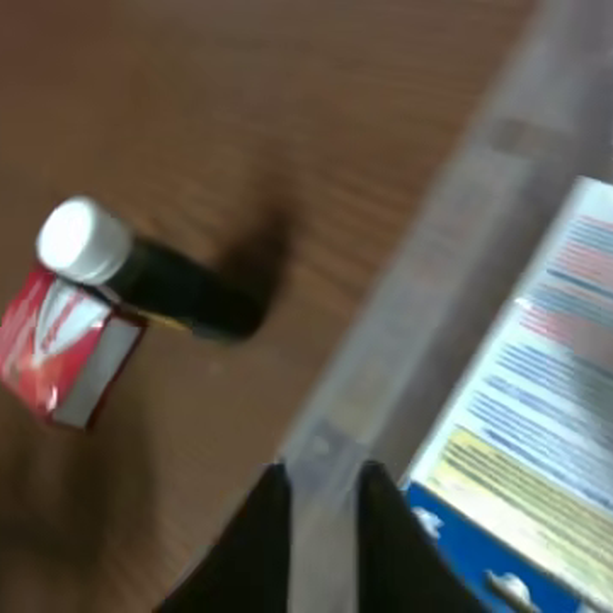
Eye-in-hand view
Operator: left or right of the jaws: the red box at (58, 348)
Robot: Measured against the claw, the red box at (58, 348) lies left.
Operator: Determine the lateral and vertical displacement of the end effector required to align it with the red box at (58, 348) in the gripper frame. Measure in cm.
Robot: To line the gripper up with the red box at (58, 348) in its own frame, it should move 14.8 centimetres to the left and 7.8 centimetres down.
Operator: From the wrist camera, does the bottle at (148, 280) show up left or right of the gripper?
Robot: With the gripper as reference, the bottle at (148, 280) sits to the left.
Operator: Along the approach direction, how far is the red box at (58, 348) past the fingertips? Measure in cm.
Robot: In the gripper's forward direction, the gap from the tips to the red box at (58, 348) measures 19.5 centimetres.
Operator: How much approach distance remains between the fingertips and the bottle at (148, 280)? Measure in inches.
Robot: Depth-wise, along the approach, the bottle at (148, 280) lies in front of the fingers by 5.7 inches.
